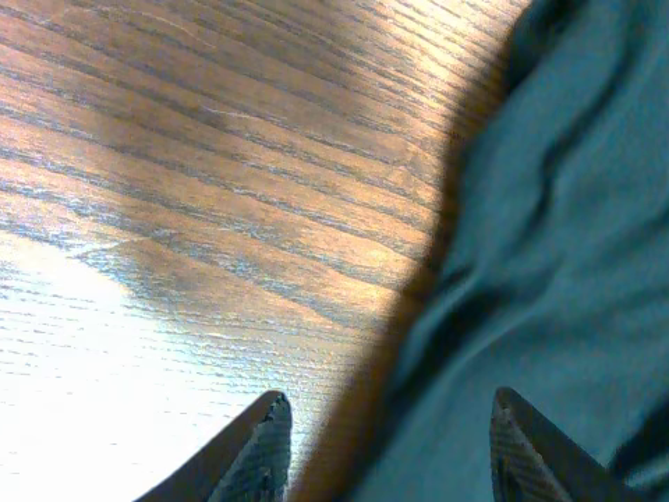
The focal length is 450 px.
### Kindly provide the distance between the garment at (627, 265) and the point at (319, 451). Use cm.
Close to 20 centimetres.

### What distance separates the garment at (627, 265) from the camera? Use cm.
24 centimetres, roughly.

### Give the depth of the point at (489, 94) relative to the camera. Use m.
Close to 0.20 metres.

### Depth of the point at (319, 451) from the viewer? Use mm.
191 millimetres.

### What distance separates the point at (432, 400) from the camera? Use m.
Its depth is about 0.20 metres.

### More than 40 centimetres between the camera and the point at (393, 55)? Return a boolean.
False

